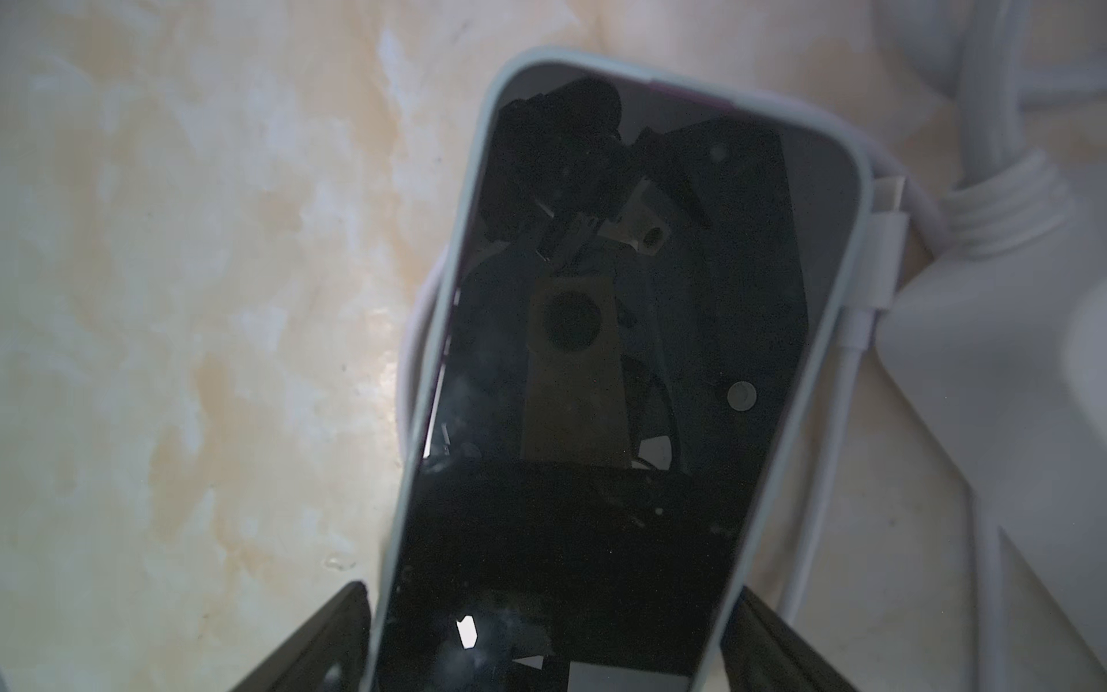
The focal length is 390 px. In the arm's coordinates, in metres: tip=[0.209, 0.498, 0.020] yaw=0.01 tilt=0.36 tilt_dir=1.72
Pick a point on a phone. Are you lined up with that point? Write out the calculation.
Phone: pixel (599, 527)
Spot straight below the gripper: (550, 585)
Offset right in the picture ≈ 0.011 m
Offset up in the picture ≈ 0.020 m
Picture right, in the arm's axes = (cos(yaw), sin(yaw)) = (cos(0.01), sin(0.01)) = (1.000, 0.010)
Picture up, in the arm's axes = (-sin(yaw), cos(yaw)) = (-0.010, 1.000)
Move = offset right · picture right + offset up · picture up = 0.011 · (1.000, 0.010) + 0.020 · (-0.010, 1.000) = (0.011, 0.020) m
Goal = tip + move = (0.209, 0.498) + (0.011, 0.020) = (0.220, 0.518) m
Distance to move = √(0.011² + 0.020²) = 0.023 m
Lined up (within 0.02 m)? 0.023 ≥ 0.02, so no
